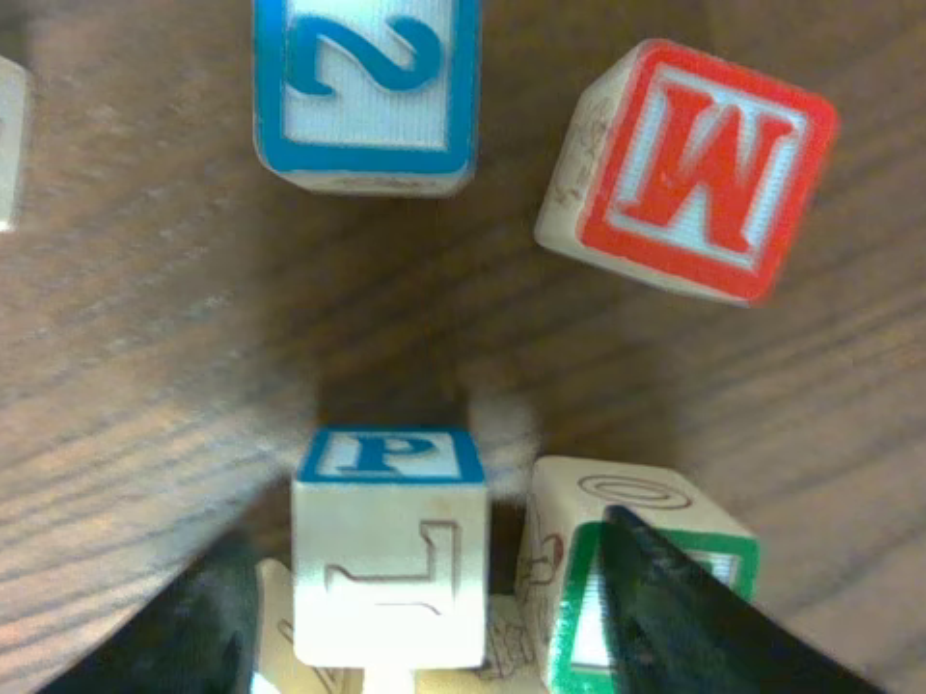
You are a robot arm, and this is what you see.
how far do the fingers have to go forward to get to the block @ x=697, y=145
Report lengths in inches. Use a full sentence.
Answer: The along-axis distance from the fingertips to the block @ x=697, y=145 works out to 0.7 in.
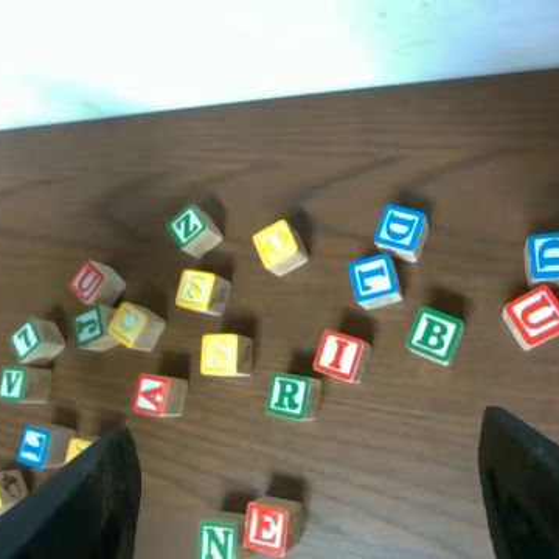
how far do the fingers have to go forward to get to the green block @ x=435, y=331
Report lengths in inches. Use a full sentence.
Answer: The along-axis distance from the fingertips to the green block @ x=435, y=331 works out to 8.6 in.
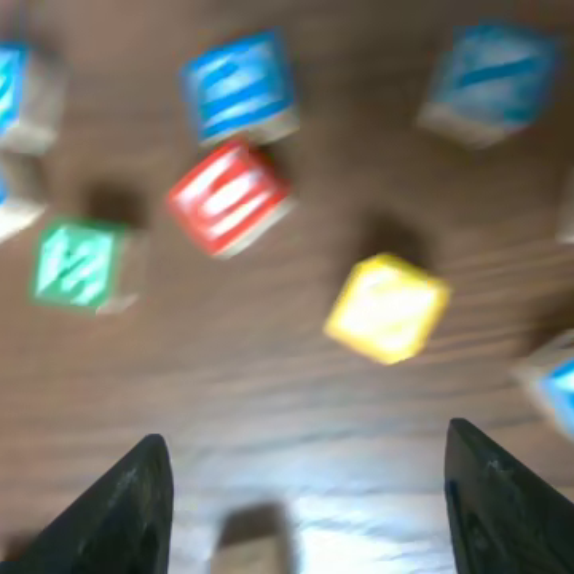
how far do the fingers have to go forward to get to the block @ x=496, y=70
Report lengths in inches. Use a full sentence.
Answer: The along-axis distance from the fingertips to the block @ x=496, y=70 works out to 4.8 in.
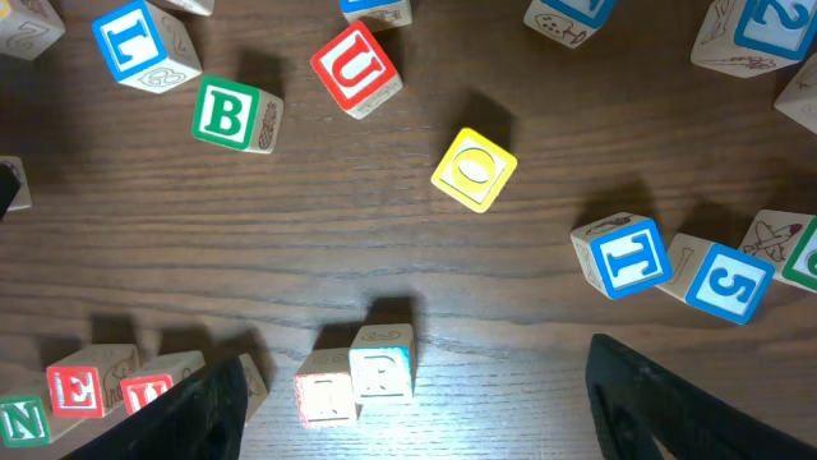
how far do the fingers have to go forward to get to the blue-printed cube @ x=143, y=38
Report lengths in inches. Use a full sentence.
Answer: The along-axis distance from the fingertips to the blue-printed cube @ x=143, y=38 works out to 5.5 in.
